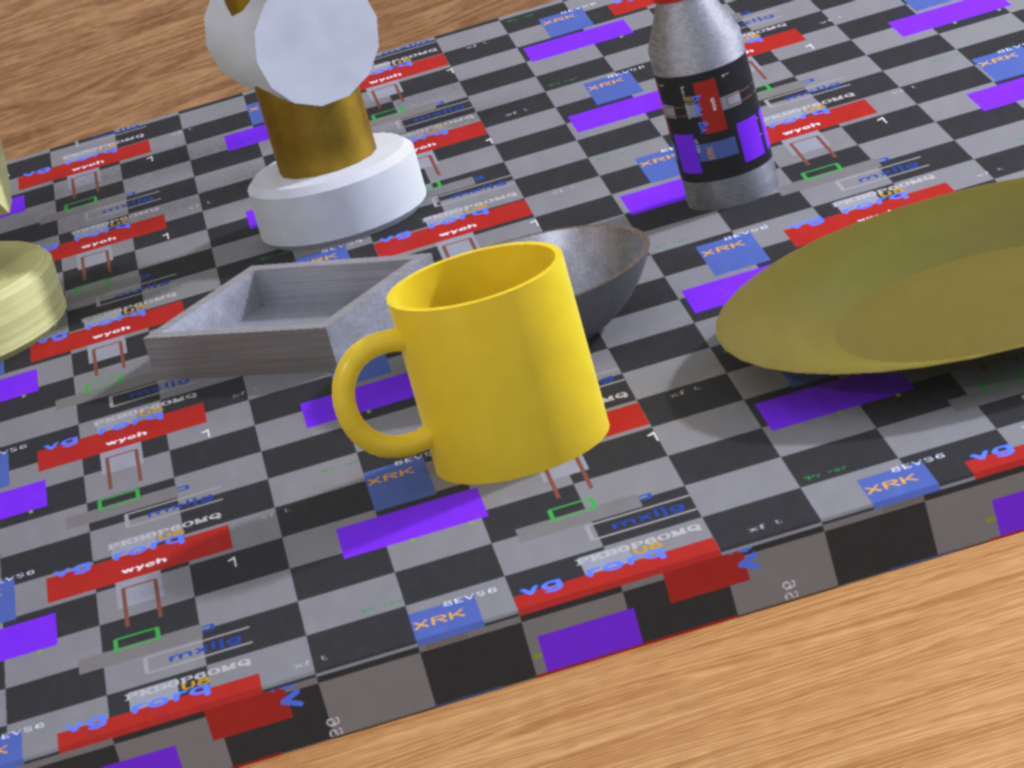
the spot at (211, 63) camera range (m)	4.23
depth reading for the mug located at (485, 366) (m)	1.76
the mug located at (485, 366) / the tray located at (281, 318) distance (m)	0.34
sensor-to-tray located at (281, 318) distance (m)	2.08
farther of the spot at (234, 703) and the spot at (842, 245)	spot at (842, 245)
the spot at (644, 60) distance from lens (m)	2.39
